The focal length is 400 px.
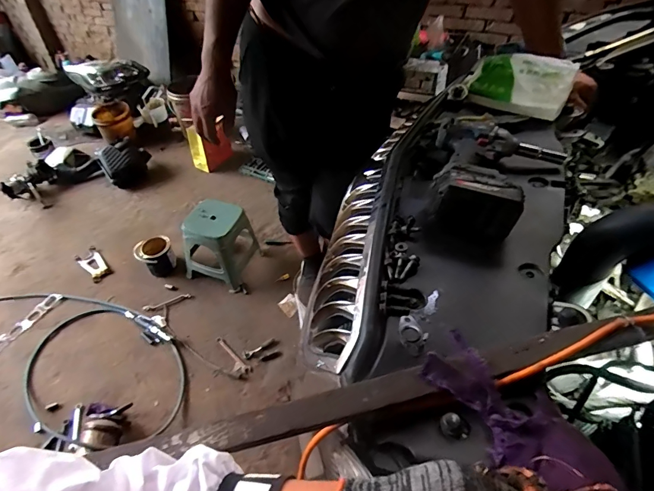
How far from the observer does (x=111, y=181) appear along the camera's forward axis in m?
2.396

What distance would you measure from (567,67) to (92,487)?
98.3cm

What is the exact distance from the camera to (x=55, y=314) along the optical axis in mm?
1749

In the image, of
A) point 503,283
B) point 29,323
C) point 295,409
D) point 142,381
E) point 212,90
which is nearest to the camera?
point 295,409

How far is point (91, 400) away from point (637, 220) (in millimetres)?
1769

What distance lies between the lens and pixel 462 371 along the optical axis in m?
0.447

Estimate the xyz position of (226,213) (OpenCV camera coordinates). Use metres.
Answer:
(-0.483, -0.153, 1.839)

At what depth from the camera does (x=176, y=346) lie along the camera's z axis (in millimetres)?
1665

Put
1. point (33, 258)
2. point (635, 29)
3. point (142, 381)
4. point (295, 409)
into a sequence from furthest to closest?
point (33, 258) → point (142, 381) → point (635, 29) → point (295, 409)

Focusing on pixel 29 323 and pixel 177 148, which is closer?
pixel 29 323

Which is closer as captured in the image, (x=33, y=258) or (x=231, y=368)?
(x=231, y=368)

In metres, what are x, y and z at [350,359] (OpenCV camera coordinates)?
(0.027, 0.142, 0.497)

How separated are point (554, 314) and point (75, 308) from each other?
195.5 centimetres

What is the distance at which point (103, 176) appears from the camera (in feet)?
8.166

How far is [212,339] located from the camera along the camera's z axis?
1.692 metres

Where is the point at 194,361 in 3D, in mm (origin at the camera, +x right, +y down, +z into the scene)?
(-568, 495, 1640)

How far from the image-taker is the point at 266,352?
5.522 feet

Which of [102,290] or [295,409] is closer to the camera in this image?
[295,409]

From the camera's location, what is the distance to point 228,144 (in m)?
2.664

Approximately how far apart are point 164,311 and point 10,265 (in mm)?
930

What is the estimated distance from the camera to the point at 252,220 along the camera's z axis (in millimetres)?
2223

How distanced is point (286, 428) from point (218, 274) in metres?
1.558

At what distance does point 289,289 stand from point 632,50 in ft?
4.771
